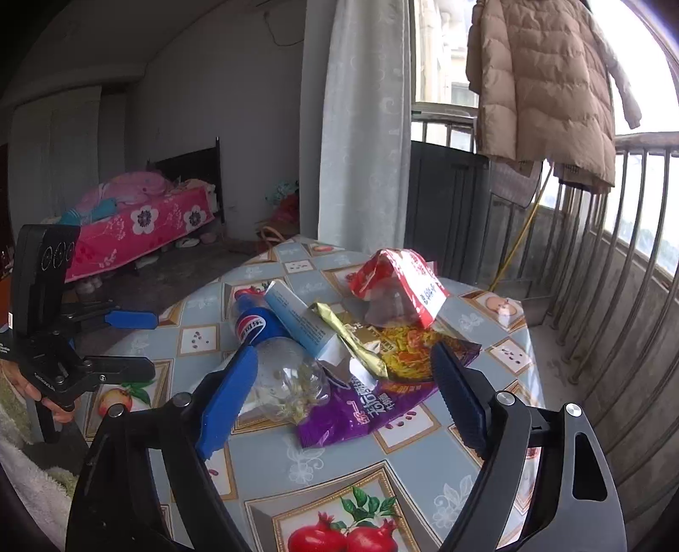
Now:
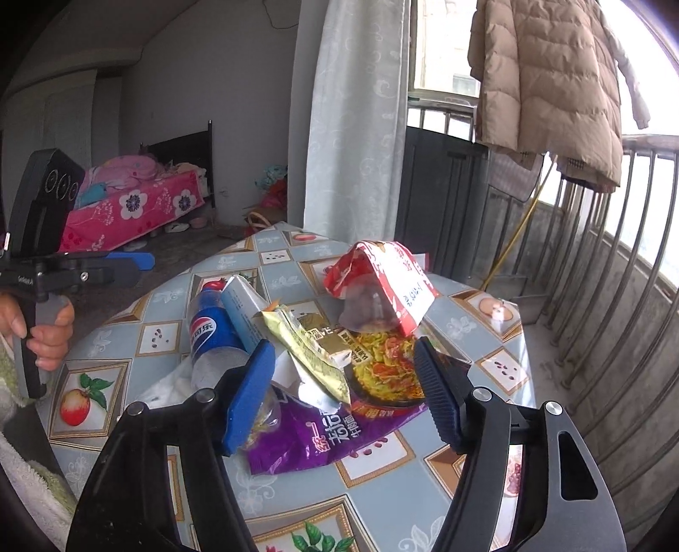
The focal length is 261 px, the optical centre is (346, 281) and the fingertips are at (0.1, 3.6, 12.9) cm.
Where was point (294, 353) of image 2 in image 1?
[343, 336]
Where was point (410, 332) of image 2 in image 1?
[428, 325]
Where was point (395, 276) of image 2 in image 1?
[412, 278]
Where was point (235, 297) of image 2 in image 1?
[280, 297]
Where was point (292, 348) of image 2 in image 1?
[341, 332]
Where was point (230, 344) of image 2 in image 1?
[283, 335]
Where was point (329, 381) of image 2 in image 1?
[370, 359]
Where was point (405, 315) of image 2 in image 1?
[423, 311]
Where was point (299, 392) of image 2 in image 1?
[350, 367]
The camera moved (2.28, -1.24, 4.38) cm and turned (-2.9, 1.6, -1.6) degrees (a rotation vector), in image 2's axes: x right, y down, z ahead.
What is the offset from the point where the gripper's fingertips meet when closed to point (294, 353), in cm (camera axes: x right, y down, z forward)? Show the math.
In image 1: (343, 336)
Lens distortion: small
Corrected for the turn = (343, 336) rotated by (2.9, -1.6, 1.6) degrees = (334, 322)
Shift in x = 334 - 294 = 40 px
Pixels from centre = 334 - 346 = -12 px
Depth = (focal length * move right - pixels from centre * move ahead) / shift = (261 * 2.28 - (-12) * 4.38) / 40 = (595.08 - (-52.56)) / 40 = 647.64 / 40 = 16.2 cm
Right of the camera = (x - centre x) * depth / focal length = (294 - 346) * 16.2 / 261 = -3.2 cm
Down from the camera = (y - centre y) * depth / focal length = (353 - 281) * 16.2 / 261 = 4.5 cm
Offset = (right, down, depth) - fingertips = (-3.2, 4.5, 16.2) - (0.1, 3.6, 12.9) = (-3.3, 0.9, 3.3) cm
Between the fingers? no
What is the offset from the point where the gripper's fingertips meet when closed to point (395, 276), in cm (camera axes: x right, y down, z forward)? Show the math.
In image 1: (412, 278)
Lens distortion: too large to triangulate
Depth by eye ~ 30.2 cm
Right of the camera = (x - centre x) * depth / focal length = (395 - 346) * 30.2 / 261 = 5.7 cm
Down from the camera = (y - centre y) * depth / focal length = (276 - 281) * 30.2 / 261 = -0.6 cm
Offset = (right, down, depth) - fingertips = (5.7, -0.6, 30.2) - (0.1, 3.6, 12.9) = (5.6, -4.2, 17.3) cm
Between the fingers? no
